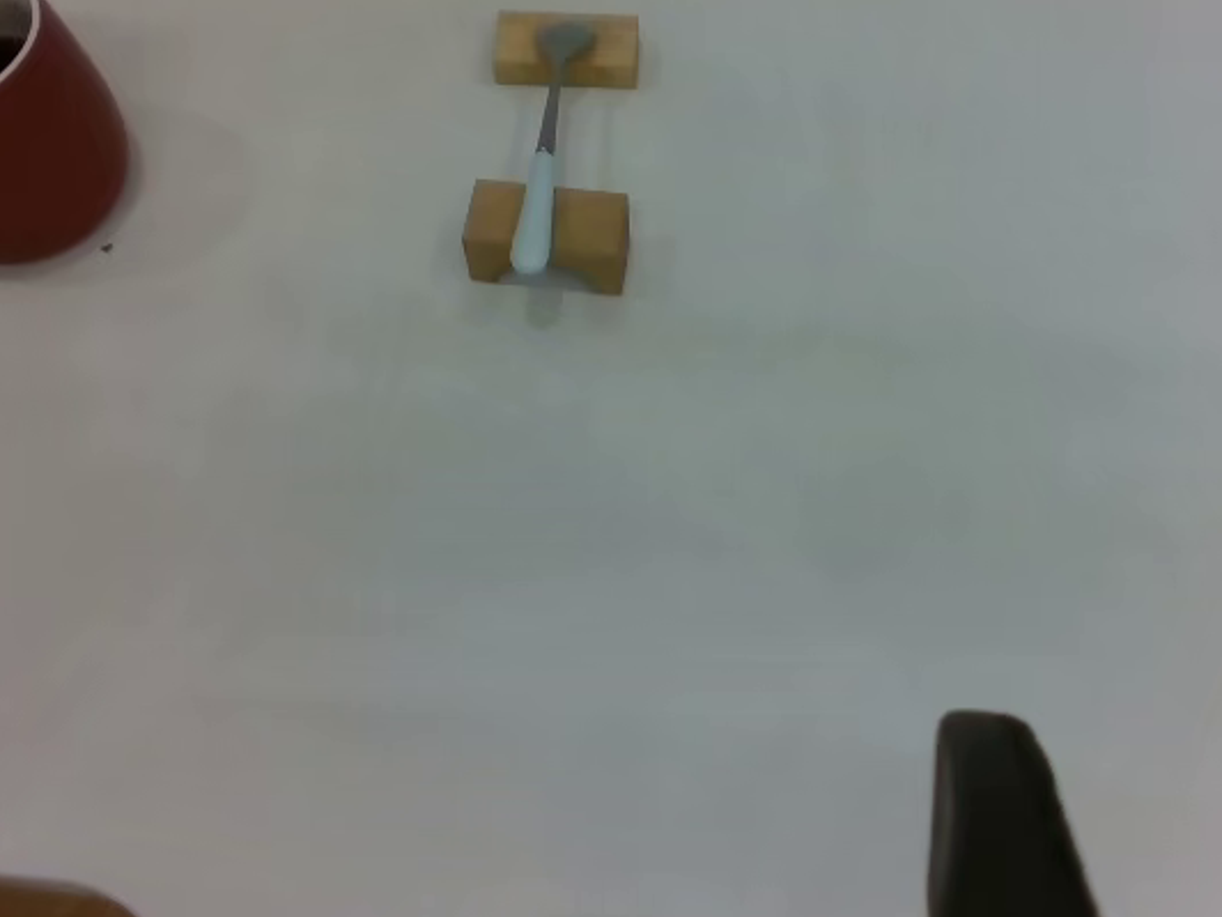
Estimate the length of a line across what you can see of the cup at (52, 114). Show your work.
True size ≈ 9.5 cm
Edges: (52, 8), (52, 256)
Size in the image = 256 - 8 = 248 px
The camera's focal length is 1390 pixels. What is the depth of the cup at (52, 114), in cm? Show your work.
Distance from the camera = focal length · true size / size in the image = 1390 · 9.5 / 248 = 53.2 cm
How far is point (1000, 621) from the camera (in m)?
0.478
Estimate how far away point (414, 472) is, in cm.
49.9
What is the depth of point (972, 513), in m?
0.496
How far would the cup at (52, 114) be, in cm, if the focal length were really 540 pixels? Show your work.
Distance from the camera = focal length · true size / size in the image = 540 · 9.5 / 248 = 20.7 cm
